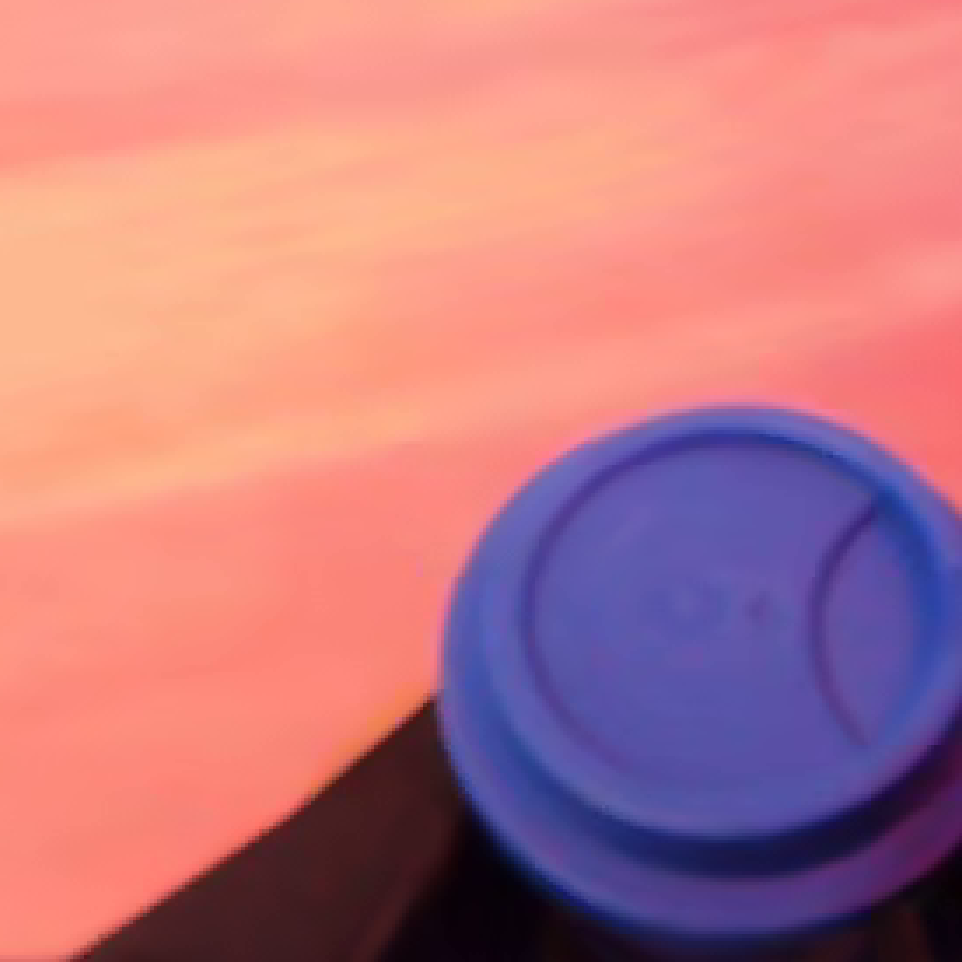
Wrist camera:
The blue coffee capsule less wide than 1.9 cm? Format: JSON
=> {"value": false}
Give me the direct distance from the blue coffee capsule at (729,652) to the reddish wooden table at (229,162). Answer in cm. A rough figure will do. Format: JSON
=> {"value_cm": 11}
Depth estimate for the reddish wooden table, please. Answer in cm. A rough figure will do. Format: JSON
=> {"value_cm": 18}
